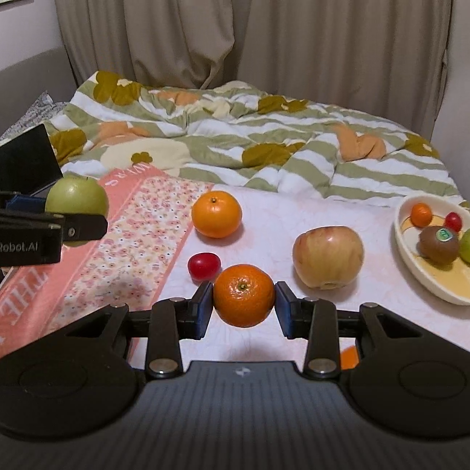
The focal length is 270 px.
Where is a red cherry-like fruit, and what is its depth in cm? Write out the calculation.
Pixel: (204, 266)
Edge pixels: (188, 269), (221, 264)
Apparent size = sqrt((221 - 188)**2 + (269 - 264)**2) = 33 px
Real size ~ 3.5 cm
Depth = focal length * real size / apparent size = 270 * 3.5 / 33 = 28.6 cm
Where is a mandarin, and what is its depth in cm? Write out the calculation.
Pixel: (242, 289)
Edge pixels: (243, 264), (243, 327)
Apparent size = 327 - 264 = 63 px
Real size ~ 3.2 cm
Depth = focal length * real size / apparent size = 270 * 3.2 / 63 = 13.7 cm
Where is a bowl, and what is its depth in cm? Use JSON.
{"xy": [440, 207], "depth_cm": 34.9}
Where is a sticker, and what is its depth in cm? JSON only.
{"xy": [442, 235], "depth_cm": 27.2}
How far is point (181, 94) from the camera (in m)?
1.044
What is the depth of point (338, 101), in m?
1.286
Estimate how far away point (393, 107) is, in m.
1.248
